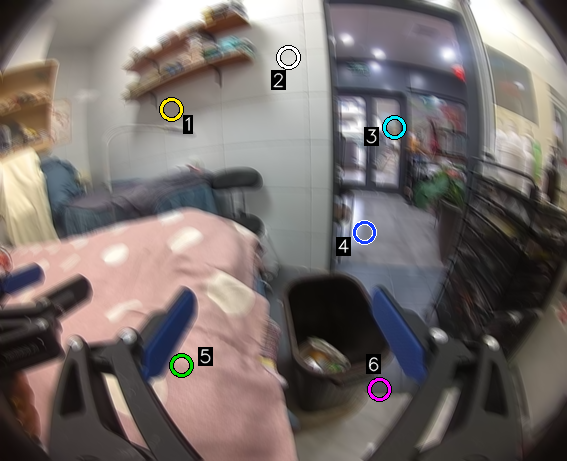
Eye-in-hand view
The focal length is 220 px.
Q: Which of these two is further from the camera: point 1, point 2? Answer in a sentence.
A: I think point 1.
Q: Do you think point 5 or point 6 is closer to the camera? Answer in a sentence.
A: Point 5 is in front.
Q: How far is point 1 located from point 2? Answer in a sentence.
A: They're about 97 centimetres apart.
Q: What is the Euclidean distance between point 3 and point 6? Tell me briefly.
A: Around 425 centimetres.
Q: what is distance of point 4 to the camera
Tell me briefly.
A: 246 centimetres or so.
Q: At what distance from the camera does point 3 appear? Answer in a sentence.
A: The depth is 352 centimetres.
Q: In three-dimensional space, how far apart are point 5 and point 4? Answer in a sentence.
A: They're about 253 centimetres apart.
